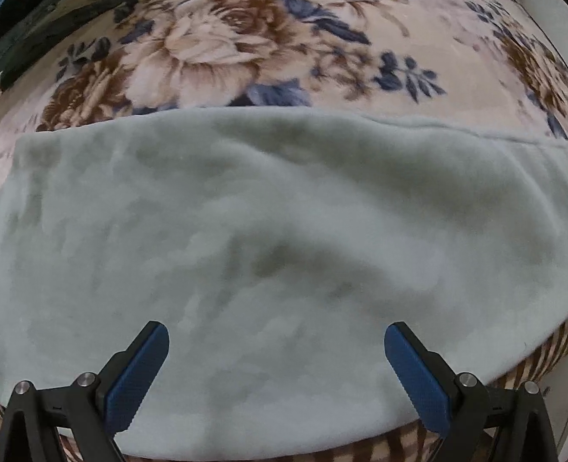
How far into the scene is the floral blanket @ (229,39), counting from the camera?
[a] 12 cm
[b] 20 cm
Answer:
[b] 20 cm
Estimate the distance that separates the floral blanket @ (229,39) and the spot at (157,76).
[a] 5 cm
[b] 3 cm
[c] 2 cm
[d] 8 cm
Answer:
[d] 8 cm
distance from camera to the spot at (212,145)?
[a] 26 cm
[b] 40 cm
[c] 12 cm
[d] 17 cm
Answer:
[d] 17 cm
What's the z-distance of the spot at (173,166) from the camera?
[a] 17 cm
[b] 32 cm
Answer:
[a] 17 cm
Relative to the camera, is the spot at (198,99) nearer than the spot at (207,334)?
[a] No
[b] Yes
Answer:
[a] No
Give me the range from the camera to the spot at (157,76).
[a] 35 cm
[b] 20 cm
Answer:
[b] 20 cm
